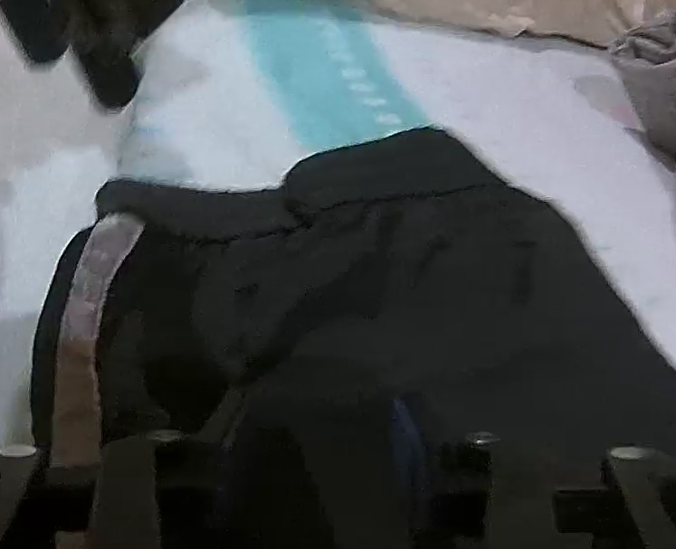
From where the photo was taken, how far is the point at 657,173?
1.442ft

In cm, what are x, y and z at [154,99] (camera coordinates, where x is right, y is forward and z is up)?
(-9.0, 31.5, 8.6)

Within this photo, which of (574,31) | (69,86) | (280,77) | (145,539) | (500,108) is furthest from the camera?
(574,31)

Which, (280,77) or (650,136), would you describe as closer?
(280,77)

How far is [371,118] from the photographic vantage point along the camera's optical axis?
0.367 metres

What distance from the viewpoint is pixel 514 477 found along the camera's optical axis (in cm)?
8.4

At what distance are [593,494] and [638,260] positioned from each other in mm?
294

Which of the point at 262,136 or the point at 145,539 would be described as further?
the point at 262,136

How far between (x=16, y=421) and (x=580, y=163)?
1.188ft

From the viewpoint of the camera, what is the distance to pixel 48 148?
0.269 m

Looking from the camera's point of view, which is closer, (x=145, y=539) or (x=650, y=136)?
(x=145, y=539)

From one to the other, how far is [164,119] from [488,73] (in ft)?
0.902

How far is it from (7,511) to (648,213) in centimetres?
39.7

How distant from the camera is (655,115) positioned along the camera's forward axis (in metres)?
0.456

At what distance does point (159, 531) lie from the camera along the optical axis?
68mm

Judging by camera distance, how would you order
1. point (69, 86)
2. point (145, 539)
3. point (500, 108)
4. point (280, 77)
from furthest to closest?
point (500, 108), point (280, 77), point (69, 86), point (145, 539)

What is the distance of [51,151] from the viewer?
26.6 centimetres

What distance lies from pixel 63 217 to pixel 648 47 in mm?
433

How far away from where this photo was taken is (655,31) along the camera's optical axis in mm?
457

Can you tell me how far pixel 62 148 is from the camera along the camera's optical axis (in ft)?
0.883

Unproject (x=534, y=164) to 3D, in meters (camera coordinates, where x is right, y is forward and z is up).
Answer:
(0.118, 0.390, 0.066)

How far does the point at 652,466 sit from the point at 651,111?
1.469 feet

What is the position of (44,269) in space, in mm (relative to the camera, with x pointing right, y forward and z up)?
(-102, 219, 1)
